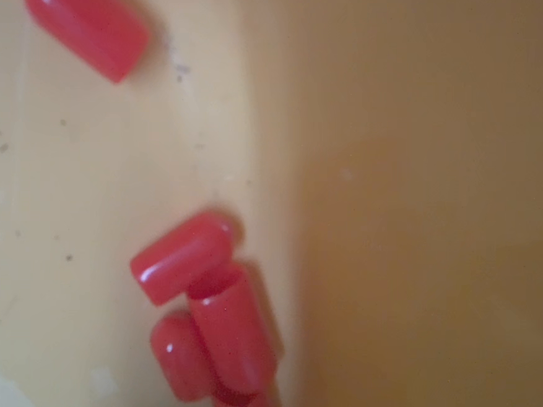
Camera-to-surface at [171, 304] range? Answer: ~3.1 in
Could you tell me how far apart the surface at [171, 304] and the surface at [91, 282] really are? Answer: ~0.6 in
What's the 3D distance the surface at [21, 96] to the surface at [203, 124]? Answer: ~1.2 in
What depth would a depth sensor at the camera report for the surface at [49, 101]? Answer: ~2.5 in
